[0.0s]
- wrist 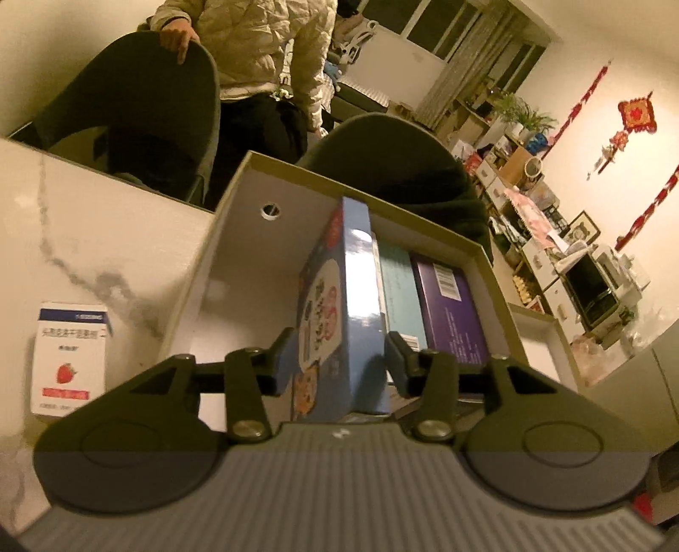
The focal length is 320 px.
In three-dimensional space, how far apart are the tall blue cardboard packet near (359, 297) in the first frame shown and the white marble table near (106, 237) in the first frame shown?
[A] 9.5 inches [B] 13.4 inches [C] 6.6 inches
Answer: A
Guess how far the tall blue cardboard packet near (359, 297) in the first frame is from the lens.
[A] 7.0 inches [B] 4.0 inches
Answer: A
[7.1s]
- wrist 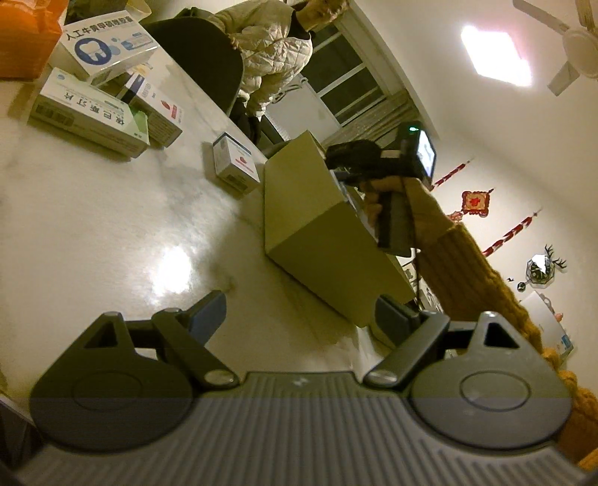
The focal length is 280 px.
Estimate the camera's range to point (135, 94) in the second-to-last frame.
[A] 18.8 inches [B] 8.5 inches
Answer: A
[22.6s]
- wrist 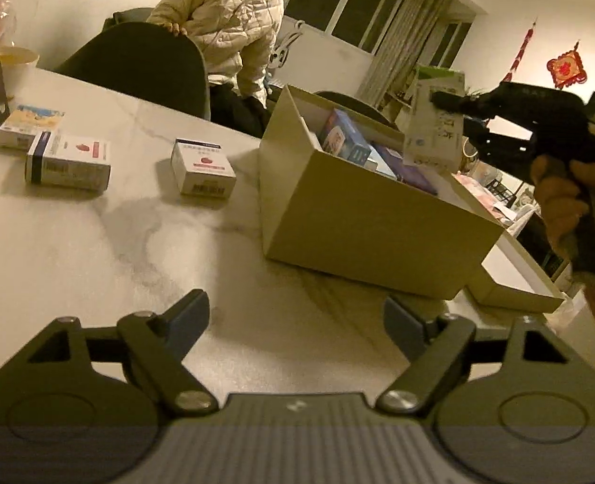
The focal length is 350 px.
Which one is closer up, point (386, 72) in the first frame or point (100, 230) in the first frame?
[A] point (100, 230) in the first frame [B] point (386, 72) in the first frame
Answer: A
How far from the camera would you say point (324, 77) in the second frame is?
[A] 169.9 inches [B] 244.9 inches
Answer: A
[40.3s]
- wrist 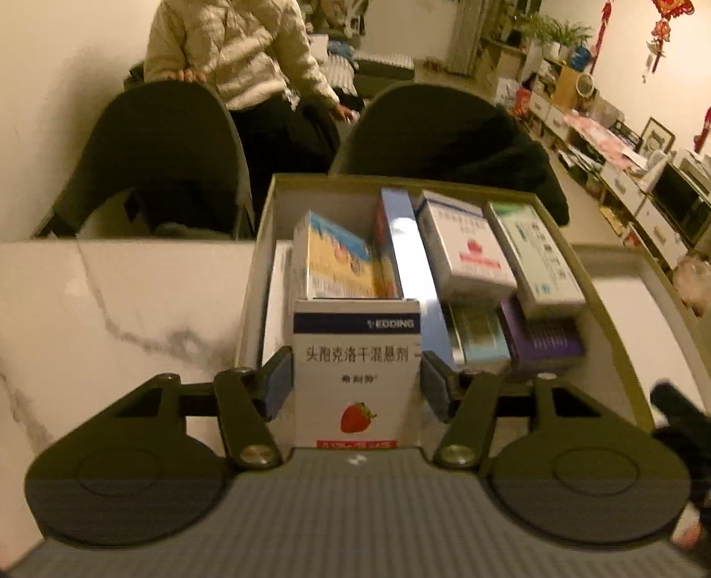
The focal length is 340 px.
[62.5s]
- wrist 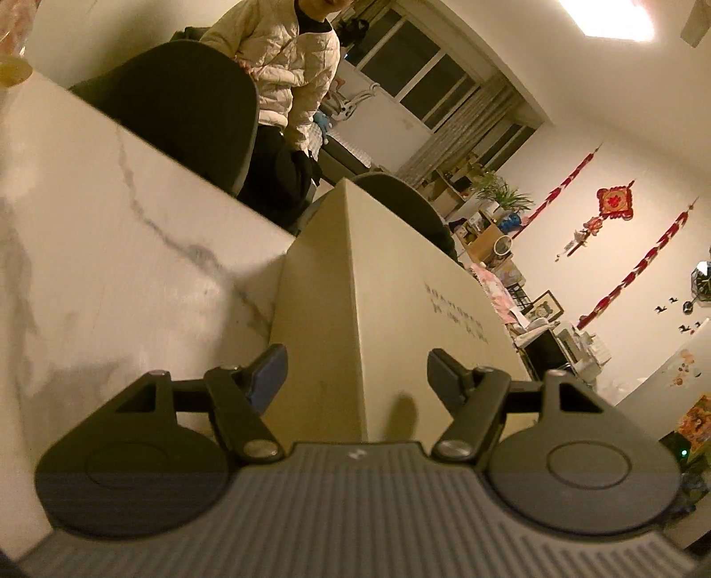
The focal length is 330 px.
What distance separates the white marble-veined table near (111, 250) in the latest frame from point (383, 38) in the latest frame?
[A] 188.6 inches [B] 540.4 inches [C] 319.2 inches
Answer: A
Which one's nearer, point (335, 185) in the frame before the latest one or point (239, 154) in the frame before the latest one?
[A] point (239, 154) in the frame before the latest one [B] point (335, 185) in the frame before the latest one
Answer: B
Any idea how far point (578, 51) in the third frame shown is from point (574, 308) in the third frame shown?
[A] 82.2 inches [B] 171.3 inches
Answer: A
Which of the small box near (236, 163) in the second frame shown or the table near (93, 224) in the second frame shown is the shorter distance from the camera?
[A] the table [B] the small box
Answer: A
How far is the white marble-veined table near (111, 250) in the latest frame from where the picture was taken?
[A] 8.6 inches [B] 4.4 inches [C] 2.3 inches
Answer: A
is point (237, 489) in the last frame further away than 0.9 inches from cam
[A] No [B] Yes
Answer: B
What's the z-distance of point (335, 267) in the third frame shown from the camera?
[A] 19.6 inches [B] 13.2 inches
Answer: B
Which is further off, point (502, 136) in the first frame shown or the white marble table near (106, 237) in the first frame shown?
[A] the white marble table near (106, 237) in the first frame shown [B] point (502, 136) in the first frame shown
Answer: B
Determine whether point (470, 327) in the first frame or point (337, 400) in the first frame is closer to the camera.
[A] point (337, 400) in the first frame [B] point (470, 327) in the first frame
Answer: A
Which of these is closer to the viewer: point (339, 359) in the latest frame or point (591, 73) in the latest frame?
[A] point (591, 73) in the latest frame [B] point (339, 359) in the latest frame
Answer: B
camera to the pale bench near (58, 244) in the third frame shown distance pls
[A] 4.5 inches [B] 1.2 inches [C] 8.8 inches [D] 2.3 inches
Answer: C
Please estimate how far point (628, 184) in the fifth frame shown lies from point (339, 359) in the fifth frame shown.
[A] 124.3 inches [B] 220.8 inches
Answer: A
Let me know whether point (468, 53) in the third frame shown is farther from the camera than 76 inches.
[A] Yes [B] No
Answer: A
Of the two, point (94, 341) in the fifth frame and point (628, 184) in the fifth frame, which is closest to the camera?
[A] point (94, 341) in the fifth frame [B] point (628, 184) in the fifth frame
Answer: A
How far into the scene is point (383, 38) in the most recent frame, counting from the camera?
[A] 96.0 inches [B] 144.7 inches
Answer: B
